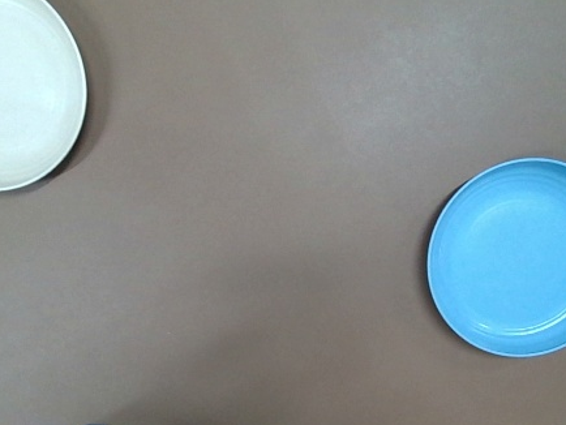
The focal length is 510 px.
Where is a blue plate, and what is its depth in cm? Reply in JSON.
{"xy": [527, 250], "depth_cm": 51.2}
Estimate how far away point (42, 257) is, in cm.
52.2
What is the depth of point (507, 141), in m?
0.497
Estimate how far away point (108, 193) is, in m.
0.509
